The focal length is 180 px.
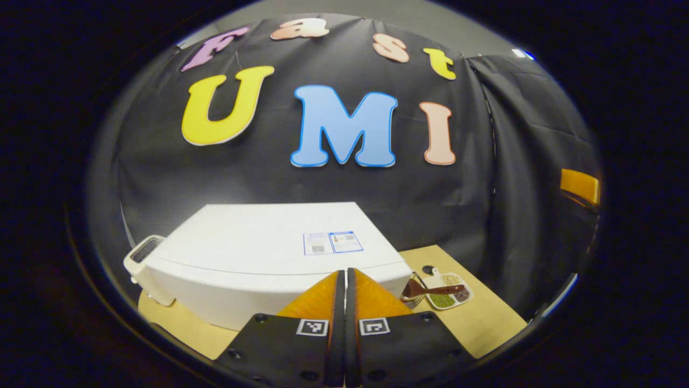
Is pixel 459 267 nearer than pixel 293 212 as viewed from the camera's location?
No

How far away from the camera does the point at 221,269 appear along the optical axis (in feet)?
0.55

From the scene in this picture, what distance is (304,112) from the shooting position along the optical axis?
47.4 centimetres

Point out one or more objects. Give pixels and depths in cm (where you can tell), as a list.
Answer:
- wooden table [484,323]
- white microwave [258,258]: 20.4 cm
- wooden spoon [433,289]: 28.1 cm

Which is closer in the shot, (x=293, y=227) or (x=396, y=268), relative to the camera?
(x=396, y=268)

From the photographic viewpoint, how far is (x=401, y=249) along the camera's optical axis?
2.123 feet

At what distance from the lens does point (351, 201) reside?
1.926 ft

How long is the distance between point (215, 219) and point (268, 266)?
0.21 metres

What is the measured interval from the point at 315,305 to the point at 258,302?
0.446ft

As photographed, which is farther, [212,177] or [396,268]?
[212,177]

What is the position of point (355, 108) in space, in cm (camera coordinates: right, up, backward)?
(3.8, 34.7, -51.1)

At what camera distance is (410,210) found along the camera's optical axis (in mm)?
627

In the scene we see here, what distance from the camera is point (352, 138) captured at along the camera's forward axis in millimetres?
537

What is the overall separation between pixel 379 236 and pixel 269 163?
0.41 meters

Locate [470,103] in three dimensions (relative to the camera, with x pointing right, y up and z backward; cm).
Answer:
(65.8, 56.0, -58.1)

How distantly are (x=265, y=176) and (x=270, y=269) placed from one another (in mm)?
389

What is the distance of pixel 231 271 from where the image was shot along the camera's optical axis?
0.553 feet

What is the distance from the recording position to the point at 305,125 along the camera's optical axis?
1.602 ft
